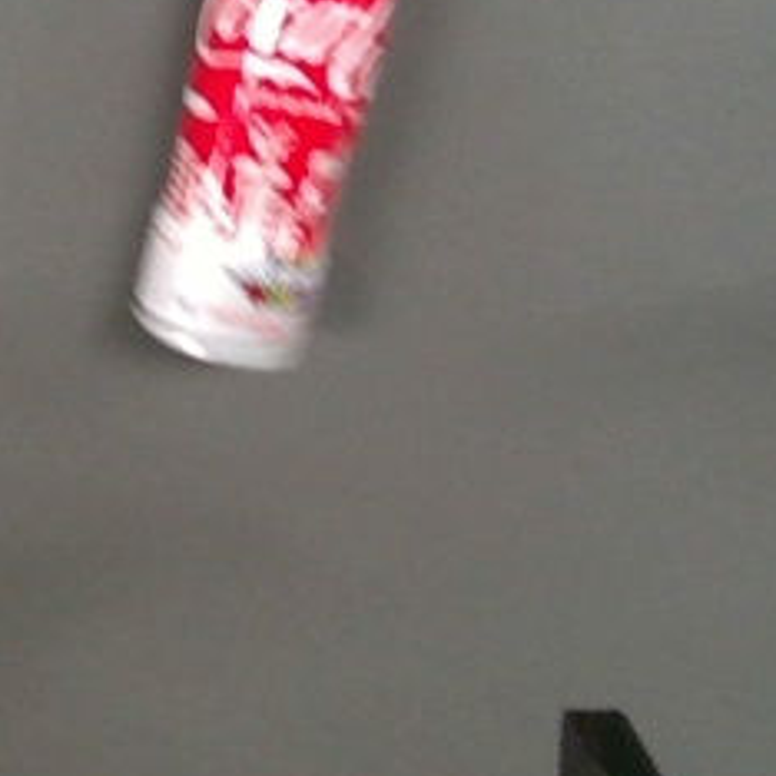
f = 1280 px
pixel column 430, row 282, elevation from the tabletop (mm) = 0
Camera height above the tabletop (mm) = 402
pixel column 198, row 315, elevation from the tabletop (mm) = 49
